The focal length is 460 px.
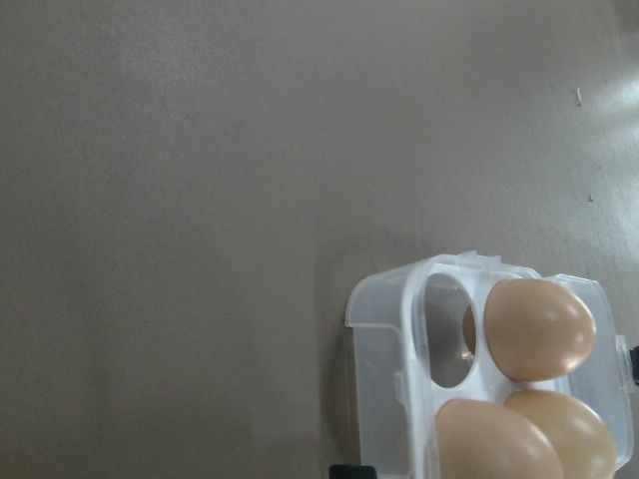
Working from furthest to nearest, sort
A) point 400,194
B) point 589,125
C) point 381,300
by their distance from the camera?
point 589,125, point 400,194, point 381,300

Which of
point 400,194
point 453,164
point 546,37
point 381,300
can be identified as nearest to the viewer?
point 381,300

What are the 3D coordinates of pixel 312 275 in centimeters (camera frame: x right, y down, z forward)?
(-0.3, 1.3, 17.6)

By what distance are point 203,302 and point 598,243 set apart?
0.35m

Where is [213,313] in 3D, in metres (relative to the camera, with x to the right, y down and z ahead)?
(-0.034, 0.023, 0.146)

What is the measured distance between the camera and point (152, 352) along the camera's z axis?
13.2 centimetres

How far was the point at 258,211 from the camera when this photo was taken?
166 mm

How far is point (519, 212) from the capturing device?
300 millimetres

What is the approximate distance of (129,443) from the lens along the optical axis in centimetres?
12.3

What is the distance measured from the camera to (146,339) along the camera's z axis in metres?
0.13

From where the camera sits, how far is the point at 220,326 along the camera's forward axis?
14.7 centimetres

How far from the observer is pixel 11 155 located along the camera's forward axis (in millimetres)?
119

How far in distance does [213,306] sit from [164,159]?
1.94 inches

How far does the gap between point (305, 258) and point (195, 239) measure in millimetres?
44

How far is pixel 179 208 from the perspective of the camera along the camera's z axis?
147 millimetres

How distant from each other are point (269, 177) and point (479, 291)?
0.10 metres

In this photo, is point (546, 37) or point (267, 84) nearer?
point (267, 84)

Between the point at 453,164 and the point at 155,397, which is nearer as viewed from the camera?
the point at 155,397

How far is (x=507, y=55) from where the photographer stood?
0.34 m

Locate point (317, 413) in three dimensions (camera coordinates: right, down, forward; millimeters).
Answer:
(-1, 61, 164)

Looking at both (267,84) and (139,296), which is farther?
(267,84)

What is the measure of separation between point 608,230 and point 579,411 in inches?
11.21

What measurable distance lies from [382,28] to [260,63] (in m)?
0.09
